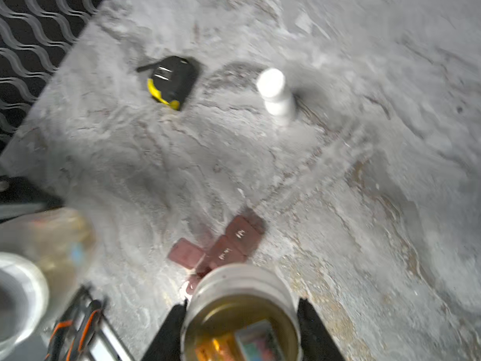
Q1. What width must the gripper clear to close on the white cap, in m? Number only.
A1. 0.031

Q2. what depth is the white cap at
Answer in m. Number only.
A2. 0.286

